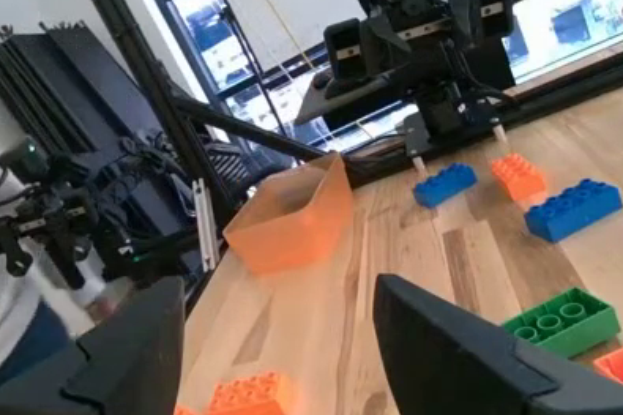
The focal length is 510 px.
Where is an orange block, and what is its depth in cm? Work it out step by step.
Pixel: (253, 401)
Endpoints: (209, 409), (292, 392)
Size in pixels = sqrt((292 - 209)^2 + (409 - 392)^2) = 85 px
True size: about 6.8 cm
Distance = focal length * true size / size in pixels = 510 * 6.8 / 85 = 40.8 cm
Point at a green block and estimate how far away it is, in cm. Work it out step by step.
Pixel: (571, 324)
Endpoints: (550, 300), (577, 353)
Size in pixels = sqrt((577 - 550)^2 + (353 - 300)^2) = 59 px
True size: about 3.6 cm
Distance = focal length * true size / size in pixels = 510 * 3.6 / 59 = 31.1 cm
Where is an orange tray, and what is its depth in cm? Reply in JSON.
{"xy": [284, 231], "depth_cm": 59.6}
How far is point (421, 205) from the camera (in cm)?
59.7
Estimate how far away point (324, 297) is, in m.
0.52
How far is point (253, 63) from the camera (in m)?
3.44
